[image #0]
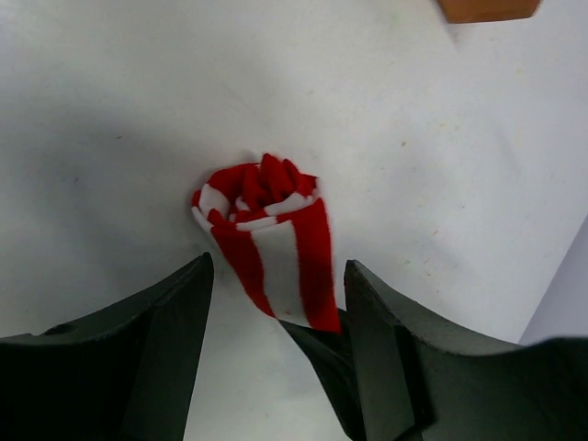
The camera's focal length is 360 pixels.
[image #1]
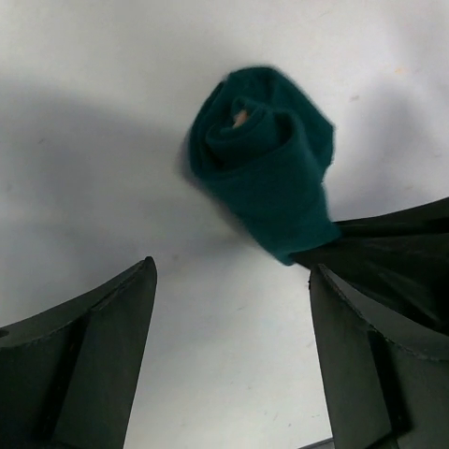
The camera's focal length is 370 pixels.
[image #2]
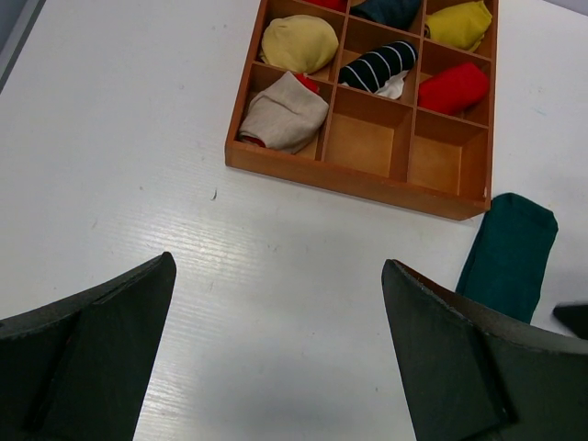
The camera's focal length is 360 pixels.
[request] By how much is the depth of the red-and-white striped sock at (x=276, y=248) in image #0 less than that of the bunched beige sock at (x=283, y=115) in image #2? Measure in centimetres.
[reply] 19.2 centimeters.
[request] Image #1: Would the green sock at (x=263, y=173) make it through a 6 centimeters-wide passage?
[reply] No.
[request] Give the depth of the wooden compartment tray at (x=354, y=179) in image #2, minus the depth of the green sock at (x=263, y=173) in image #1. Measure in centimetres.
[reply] 18.7 centimeters.
